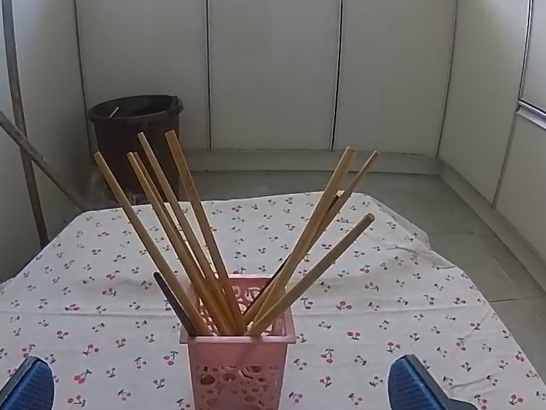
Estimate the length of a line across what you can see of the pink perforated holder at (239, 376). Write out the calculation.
Real span: about 7.0 cm
Opposite edges: (191, 382), (285, 363)
Apparent span = sqrt((285 - 191)^2 + (382 - 363)^2) = 96 px
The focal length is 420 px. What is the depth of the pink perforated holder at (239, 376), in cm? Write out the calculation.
Depth = focal length * real span / apparent span = 420 * 7.0 / 96 = 30.6 cm
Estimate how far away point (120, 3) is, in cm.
105.0
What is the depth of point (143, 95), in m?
1.178
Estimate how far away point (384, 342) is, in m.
0.393
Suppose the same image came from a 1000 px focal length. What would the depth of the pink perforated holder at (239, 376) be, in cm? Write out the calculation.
Depth = focal length * real span / apparent span = 1000 * 7.0 / 96 = 72.9 cm
